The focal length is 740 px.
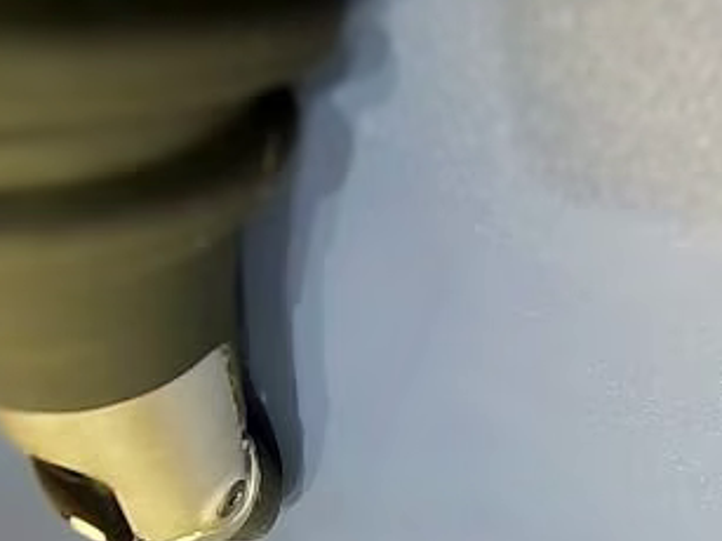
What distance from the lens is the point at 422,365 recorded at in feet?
0.323

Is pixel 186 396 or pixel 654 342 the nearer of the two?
pixel 654 342

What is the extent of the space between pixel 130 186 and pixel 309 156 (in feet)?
0.079

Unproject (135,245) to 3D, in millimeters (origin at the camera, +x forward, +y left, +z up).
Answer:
(95, 28, 3)

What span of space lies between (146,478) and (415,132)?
76 millimetres

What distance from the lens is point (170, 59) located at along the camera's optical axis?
0.080m

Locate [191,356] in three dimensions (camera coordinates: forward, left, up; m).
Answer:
(0.114, 0.026, -0.013)

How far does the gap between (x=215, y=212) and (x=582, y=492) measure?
0.059 metres

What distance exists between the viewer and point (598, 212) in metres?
0.073

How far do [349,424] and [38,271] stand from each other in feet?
0.169

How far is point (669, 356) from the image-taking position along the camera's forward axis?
0.075 metres

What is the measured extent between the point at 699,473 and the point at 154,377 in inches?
3.02

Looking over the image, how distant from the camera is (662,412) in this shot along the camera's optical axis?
0.260 feet

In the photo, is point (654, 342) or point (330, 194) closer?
point (654, 342)

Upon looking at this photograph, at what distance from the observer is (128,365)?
4.36 inches

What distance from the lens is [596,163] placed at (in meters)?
0.072

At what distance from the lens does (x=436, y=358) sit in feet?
0.313

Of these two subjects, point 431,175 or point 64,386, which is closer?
point 431,175

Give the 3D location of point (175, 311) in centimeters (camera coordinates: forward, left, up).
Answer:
(10.7, 2.6, -0.6)

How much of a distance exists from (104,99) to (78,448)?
0.208ft

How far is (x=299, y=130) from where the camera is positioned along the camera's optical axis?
103 mm
